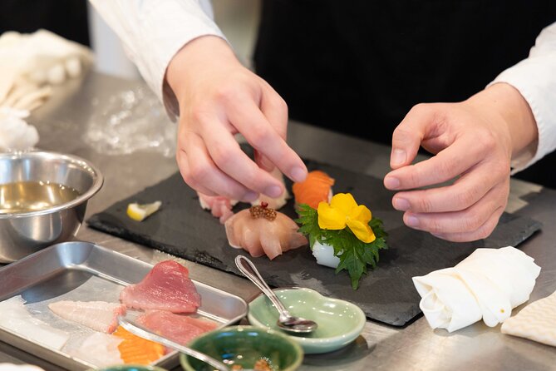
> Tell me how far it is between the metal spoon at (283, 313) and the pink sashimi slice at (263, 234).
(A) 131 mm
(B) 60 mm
(A) 131 mm
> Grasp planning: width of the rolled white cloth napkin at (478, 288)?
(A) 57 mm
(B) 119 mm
(A) 57 mm
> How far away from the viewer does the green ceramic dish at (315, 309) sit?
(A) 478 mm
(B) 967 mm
(B) 967 mm
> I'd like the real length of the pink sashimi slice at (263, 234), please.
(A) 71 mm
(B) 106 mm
(A) 71 mm
